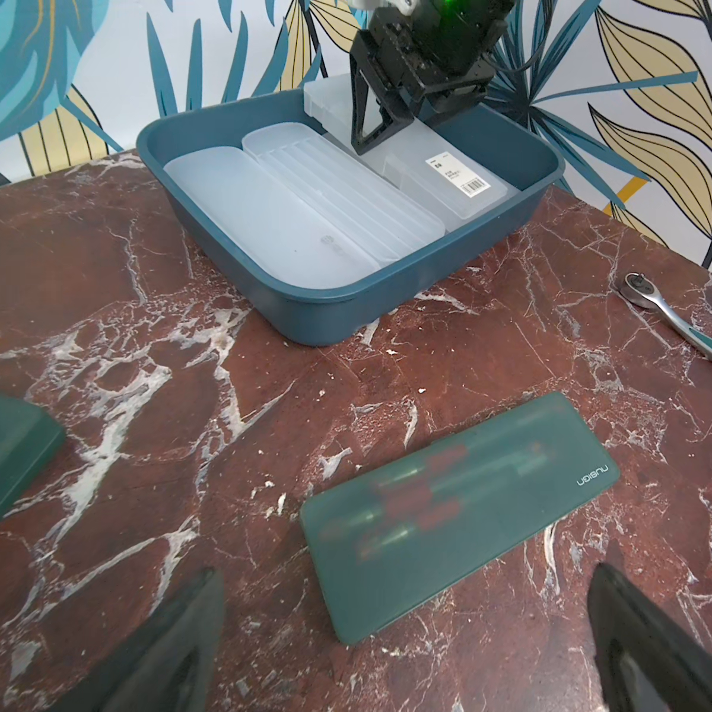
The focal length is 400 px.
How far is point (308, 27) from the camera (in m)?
0.561
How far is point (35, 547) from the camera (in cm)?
21.2
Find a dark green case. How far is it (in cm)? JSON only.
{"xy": [402, 530], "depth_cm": 22.2}
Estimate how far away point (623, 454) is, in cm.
30.3
